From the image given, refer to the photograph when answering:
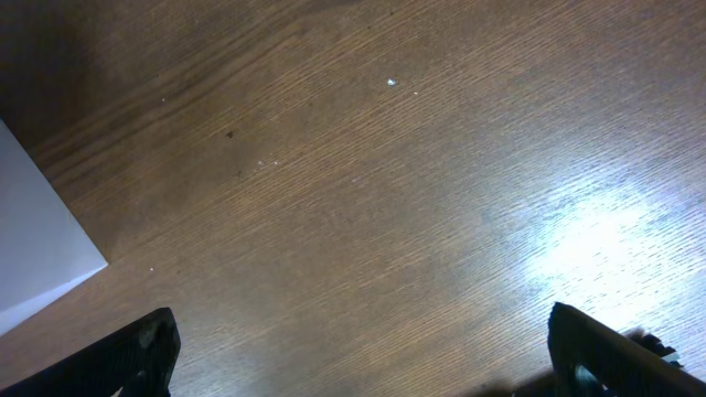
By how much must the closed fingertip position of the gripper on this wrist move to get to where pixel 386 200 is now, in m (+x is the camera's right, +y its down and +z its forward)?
(0.027, -0.033, 0.168)

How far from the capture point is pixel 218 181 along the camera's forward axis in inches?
10.54

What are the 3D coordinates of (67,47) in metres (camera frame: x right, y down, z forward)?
(-0.207, -0.110, 0.260)

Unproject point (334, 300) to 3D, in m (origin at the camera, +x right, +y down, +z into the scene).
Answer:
(-0.012, 0.080, 0.276)

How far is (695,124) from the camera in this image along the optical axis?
24.4 centimetres

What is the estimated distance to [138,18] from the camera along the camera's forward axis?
254mm

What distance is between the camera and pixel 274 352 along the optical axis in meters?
0.285

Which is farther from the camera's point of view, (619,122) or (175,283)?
(175,283)

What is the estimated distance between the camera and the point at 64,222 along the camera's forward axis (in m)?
0.268

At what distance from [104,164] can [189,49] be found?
0.110 m

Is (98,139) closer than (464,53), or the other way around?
(464,53)

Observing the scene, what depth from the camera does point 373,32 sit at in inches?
9.72

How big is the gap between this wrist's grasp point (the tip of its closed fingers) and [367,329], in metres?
0.196

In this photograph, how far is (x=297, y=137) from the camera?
0.260 m

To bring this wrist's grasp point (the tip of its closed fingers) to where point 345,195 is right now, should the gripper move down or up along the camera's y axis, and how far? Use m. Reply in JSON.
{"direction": "up", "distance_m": 0.036}

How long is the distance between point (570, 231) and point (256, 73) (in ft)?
0.834

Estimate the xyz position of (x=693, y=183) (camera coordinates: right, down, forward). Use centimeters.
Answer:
(24.1, -1.0, 24.9)

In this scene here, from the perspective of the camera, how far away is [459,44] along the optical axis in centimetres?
24.5

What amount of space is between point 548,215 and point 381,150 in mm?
130

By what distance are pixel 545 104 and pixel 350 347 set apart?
0.757ft

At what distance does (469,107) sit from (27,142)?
1.090ft

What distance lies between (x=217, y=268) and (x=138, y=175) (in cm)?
9.3

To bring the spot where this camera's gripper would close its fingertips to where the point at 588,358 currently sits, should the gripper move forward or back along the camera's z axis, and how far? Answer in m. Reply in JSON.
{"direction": "back", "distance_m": 0.017}

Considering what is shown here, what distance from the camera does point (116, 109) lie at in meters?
0.264

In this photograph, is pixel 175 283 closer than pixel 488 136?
No
